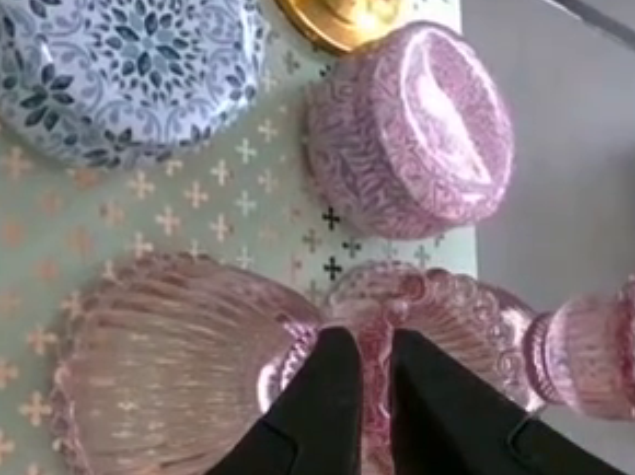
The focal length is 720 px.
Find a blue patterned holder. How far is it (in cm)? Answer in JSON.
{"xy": [114, 20], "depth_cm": 14.5}
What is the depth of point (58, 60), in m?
0.137
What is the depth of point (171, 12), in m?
0.154
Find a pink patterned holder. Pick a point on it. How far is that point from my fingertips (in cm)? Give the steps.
Where the fingertips would meet: pixel (389, 372), depth ~ 10.9 cm
Pink patterned holder: pixel (406, 108), depth ~ 19.6 cm
Forward = object depth - fingertip depth = 19.6 - 10.9 = 8.7 cm
Right of the fingertips ~ 1.3 cm
Down from the fingertips ~ -5.7 cm
Total distance = sqrt(forward**2 + right**2 + down**2) = sqrt(8.7**2 + 1.3**2 + (-5.7)**2) = 10.5 cm
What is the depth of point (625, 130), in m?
2.460
